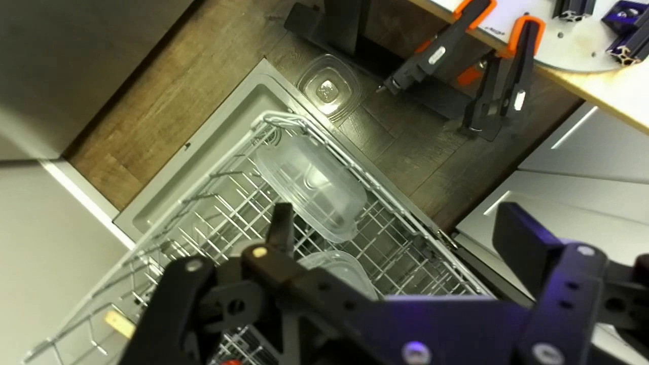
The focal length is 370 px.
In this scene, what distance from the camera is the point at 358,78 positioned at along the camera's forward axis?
1.141 m

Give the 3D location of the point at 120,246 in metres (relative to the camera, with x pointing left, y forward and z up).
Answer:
(0.598, 1.079, -0.184)

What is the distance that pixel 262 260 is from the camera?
0.368 feet

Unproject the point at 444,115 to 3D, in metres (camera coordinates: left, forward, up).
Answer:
(-0.350, 1.103, 0.200)

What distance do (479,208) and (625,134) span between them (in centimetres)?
37.4

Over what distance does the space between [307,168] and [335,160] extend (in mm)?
66

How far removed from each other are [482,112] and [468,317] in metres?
0.407

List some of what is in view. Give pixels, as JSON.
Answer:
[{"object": "clear container", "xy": [329, 86]}]

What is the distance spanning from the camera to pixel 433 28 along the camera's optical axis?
108.2 cm

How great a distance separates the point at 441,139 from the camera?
3.814 feet

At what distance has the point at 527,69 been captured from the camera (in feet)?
1.189

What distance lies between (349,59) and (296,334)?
1056mm

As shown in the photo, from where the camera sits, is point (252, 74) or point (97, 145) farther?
point (97, 145)

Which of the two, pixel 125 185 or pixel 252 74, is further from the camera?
pixel 125 185

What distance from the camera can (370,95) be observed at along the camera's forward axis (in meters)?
1.149

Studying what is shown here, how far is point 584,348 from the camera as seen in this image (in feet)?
0.230

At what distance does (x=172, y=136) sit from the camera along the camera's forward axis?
1.166 m
